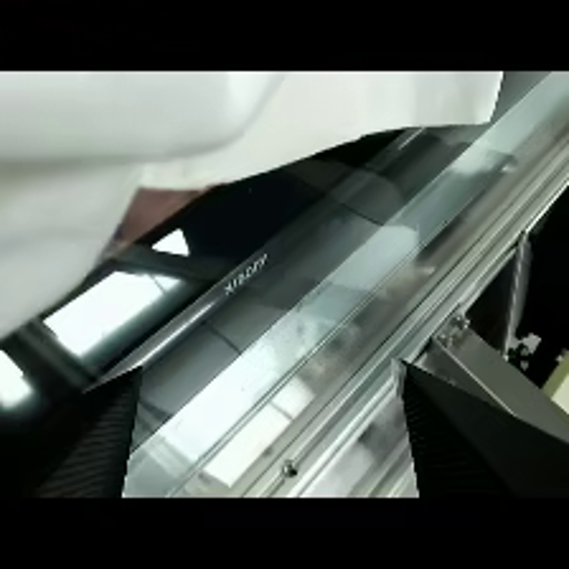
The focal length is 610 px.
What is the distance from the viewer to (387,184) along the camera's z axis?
331 mm

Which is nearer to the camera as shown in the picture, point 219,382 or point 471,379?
point 219,382

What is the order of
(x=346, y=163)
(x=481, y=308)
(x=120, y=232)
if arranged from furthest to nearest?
(x=481, y=308), (x=346, y=163), (x=120, y=232)

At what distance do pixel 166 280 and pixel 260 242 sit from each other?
0.174 feet

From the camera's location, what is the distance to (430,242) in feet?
1.28

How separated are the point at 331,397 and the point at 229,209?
154mm

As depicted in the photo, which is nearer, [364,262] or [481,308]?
[364,262]

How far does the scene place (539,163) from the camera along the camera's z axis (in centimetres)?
48.0

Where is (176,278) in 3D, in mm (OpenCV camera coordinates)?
(-36, -6, 246)

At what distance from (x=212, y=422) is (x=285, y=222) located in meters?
0.10

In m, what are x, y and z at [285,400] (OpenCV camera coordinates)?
(0.011, 0.056, 0.322)

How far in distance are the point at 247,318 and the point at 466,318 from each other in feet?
0.68

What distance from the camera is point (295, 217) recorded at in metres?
0.29

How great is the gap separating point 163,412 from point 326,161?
0.453 ft

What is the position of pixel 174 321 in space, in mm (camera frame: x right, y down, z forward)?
(-38, 11, 253)

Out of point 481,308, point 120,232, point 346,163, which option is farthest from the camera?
point 481,308

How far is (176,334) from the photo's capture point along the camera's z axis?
25.4 cm

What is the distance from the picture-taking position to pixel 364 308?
347mm

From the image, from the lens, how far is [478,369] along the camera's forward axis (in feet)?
1.25

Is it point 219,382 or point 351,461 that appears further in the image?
point 351,461

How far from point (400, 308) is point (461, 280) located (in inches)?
2.42

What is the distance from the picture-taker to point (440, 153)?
35.6cm

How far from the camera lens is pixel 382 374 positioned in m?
0.38
